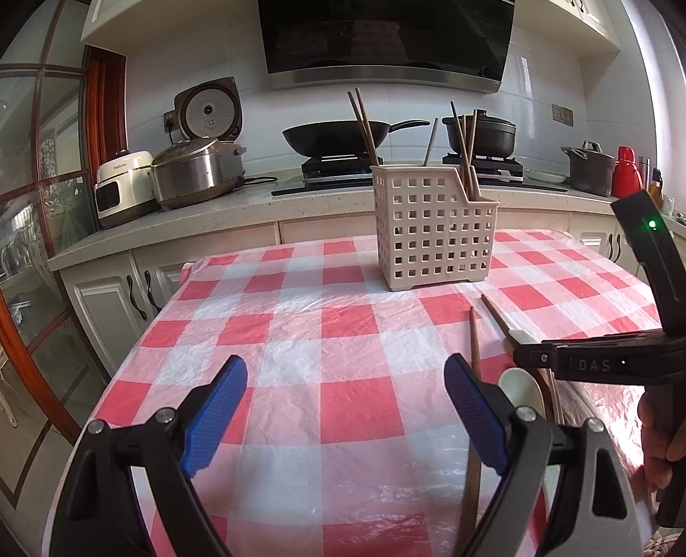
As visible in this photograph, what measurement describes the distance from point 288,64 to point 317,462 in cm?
104.5

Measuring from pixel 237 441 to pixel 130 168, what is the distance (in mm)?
910

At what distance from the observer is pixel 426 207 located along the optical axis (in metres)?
0.290

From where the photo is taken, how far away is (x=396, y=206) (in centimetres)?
28.8

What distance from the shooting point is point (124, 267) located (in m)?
0.530

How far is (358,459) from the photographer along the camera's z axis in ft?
0.478

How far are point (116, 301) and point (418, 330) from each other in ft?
2.478

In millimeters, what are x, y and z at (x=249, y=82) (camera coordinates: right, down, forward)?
(-364, -768, 838)

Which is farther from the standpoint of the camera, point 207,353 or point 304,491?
point 207,353

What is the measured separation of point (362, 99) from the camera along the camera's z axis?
2.978 feet

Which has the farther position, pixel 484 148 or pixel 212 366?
pixel 484 148

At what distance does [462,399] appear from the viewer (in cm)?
9.2

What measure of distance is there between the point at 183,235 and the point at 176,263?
0.083 metres

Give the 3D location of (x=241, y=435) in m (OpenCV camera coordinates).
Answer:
(-0.072, 0.111, 0.165)

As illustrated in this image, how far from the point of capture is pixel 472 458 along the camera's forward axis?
13.3cm

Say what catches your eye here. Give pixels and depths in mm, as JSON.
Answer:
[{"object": "basket", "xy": [430, 232], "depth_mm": 304}]

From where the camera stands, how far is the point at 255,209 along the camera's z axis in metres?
0.487

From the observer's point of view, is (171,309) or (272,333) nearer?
(272,333)
